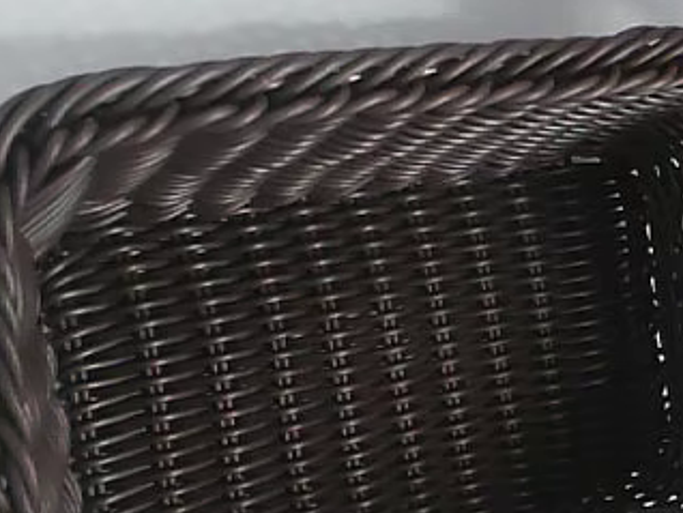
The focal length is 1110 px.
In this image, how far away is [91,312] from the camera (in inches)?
12.32

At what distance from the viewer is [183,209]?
1.072 ft

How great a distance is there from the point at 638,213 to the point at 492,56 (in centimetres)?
16.4

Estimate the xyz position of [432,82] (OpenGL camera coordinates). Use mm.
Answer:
(20, 39, -250)

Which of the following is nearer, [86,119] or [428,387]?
[86,119]

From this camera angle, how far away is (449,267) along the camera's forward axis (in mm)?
366

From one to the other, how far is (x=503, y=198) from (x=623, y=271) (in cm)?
5.8

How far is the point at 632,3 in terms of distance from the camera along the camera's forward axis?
41.0cm

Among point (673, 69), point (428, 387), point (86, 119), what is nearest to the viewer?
point (86, 119)

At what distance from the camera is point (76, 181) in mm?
236

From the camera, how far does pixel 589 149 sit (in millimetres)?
374

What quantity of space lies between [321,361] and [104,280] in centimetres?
7.2

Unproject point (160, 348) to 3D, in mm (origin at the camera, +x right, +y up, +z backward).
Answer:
(-52, -27, -322)

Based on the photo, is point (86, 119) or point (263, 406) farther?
point (263, 406)

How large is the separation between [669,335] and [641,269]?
2.7cm

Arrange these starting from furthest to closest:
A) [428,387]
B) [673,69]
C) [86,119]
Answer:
[428,387], [673,69], [86,119]

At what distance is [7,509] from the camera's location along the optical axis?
0.691 feet

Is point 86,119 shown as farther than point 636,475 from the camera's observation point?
No

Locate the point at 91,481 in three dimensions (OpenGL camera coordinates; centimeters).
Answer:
(-7.0, -6.3, -31.0)

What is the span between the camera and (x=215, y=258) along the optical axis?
33.1cm

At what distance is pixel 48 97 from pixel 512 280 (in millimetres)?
203

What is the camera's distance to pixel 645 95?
29.0cm

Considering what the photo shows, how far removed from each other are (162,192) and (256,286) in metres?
0.047
